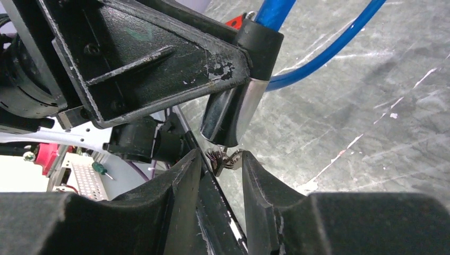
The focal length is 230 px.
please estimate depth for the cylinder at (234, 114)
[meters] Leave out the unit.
0.108
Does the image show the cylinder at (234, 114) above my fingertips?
yes
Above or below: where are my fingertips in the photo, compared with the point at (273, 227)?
above
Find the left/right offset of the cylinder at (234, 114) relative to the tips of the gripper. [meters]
0.008 right
